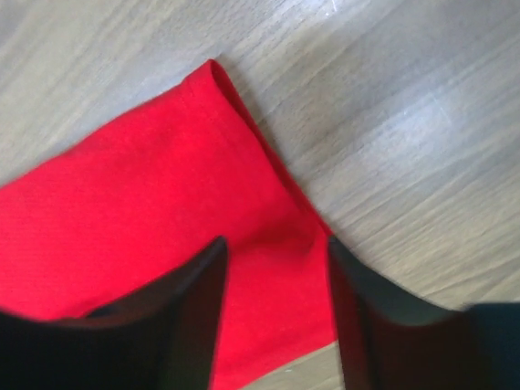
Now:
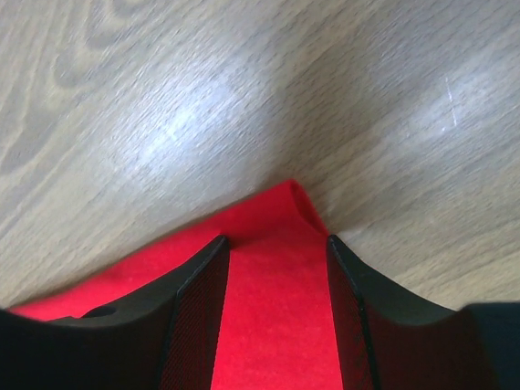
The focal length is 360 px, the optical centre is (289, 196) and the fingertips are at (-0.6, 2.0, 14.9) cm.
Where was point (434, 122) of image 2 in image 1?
[319, 8]
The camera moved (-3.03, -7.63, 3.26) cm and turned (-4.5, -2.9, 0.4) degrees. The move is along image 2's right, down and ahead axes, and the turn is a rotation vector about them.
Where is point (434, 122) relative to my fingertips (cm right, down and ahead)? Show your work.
Same point in image 1: (319, 8)
Lens distortion: small
Without the rotation = (319, 8) rotated by (4.5, 2.9, -0.4) degrees = (338, -31)
Parallax in y = -31 − 122 = -153 px
Pixels from centre = -31 − 196 = -227 px
Depth = (focal length × move down − pixels from centre × move ahead) / parallax = (360 × (-7.63) − (-227) × 3.26) / (-153) = (-2746.8 − (-740.02)) / (-153) = -2006.78 / (-153) = 13.1 cm
Right of the camera = (x − centre x) × depth / focal length = (434 − 289) × 13.1 / 360 = 5.3 cm
Down from the camera = (y − centre y) × depth / focal length = (122 − 196) × 13.1 / 360 = -2.7 cm
From the fingertips = (right, down, depth) − fingertips = (5.3, -2.7, 13.1) − (-0.6, 2.0, 14.9) = (5.9, -4.7, -1.8) cm
Between the fingers? no
